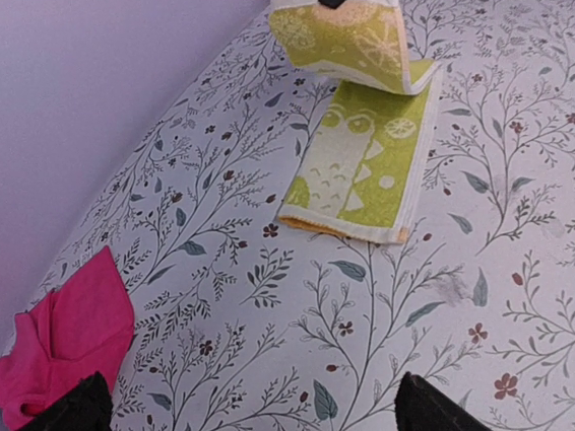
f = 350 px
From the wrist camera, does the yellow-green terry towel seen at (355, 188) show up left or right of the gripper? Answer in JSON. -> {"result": "right"}
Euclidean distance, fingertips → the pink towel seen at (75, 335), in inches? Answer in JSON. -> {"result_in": 14.6}
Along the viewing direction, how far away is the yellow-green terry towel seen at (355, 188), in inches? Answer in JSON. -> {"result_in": 12.2}
